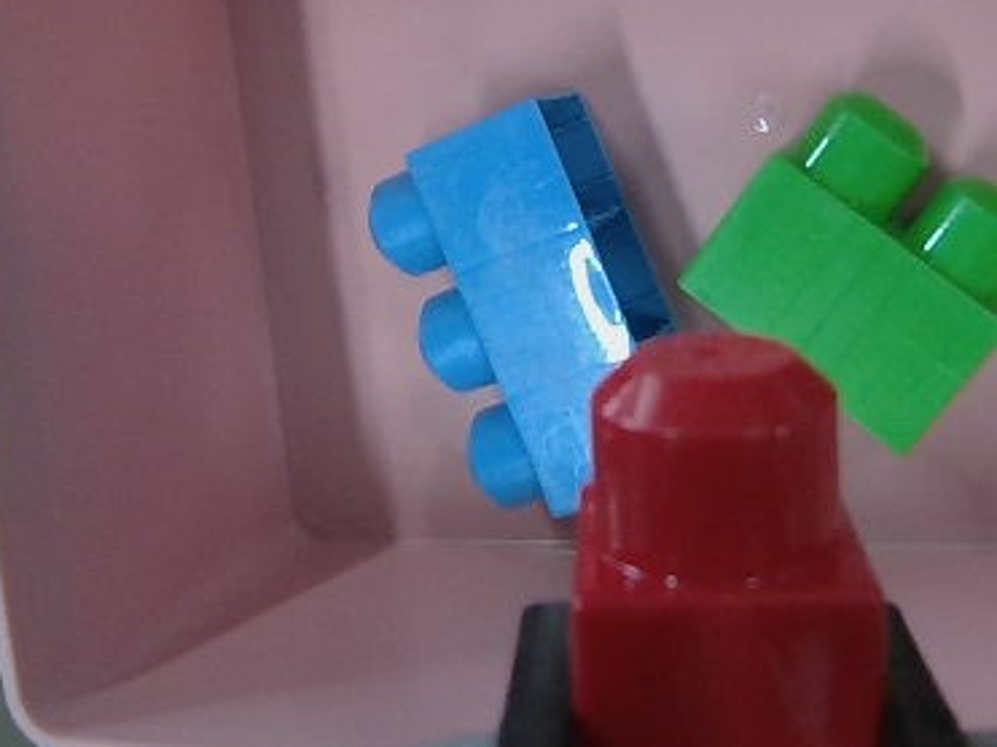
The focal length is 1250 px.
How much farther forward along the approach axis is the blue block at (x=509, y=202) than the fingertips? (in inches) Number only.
5.6
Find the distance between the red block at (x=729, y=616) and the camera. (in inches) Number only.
4.6
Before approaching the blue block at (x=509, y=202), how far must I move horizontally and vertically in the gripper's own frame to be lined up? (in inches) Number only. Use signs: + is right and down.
-1.5, -1.9
